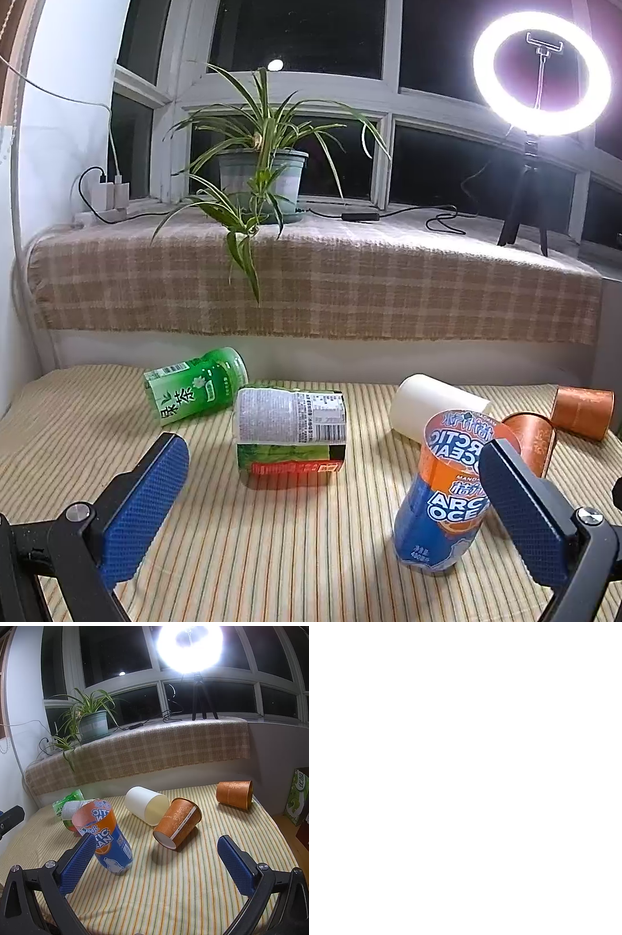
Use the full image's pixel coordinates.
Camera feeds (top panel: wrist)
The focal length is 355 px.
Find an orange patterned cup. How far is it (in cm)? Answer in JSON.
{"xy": [531, 441], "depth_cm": 29.4}
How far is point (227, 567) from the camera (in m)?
0.225
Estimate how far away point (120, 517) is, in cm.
6.4
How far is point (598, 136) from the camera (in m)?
1.017
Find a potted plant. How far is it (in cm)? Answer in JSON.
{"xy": [261, 177], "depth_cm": 36.2}
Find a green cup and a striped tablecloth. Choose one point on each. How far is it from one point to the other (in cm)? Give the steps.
Green cup: at (197, 390), depth ≈ 37.0 cm
Striped tablecloth: at (272, 579), depth ≈ 22.1 cm
Offset in the image plane ≈ 16.2 cm
Depth offset = 37.0 − 22.1 = 14.9 cm
Distance = √(offset in the image plane² + depth offset²) = √(16.2² + 14.9²) = 22.0 cm
